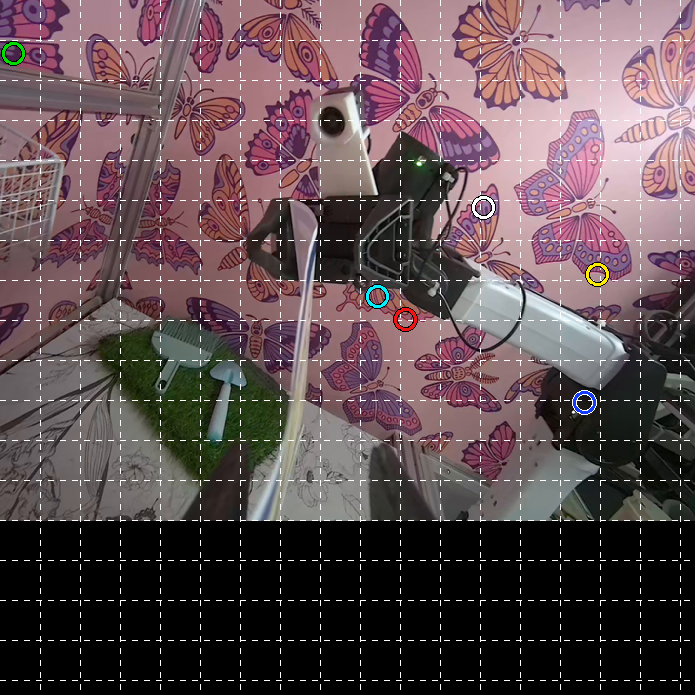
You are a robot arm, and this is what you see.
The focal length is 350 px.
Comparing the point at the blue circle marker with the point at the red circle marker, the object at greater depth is the point at the red circle marker.
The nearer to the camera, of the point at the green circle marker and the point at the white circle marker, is the point at the green circle marker.
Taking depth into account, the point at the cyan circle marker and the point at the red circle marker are 7.7 centimetres apart.
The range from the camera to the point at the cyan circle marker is 73.3 centimetres.
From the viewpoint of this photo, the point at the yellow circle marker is 70.9 centimetres away.
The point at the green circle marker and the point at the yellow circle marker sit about 93.3 centimetres from each other.
